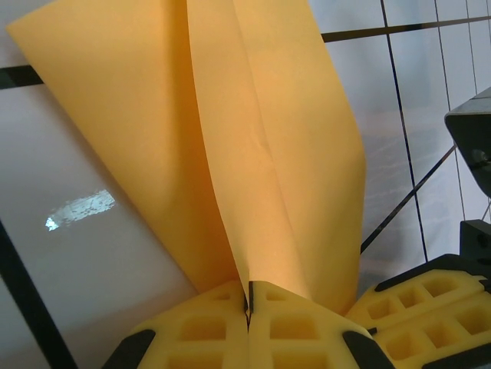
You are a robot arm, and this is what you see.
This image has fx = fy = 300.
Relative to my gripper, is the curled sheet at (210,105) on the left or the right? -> Left
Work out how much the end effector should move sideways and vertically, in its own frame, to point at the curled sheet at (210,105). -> 0.011 m to the left, then 0.054 m up
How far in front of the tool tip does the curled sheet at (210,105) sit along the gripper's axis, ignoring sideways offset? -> 0.020 m
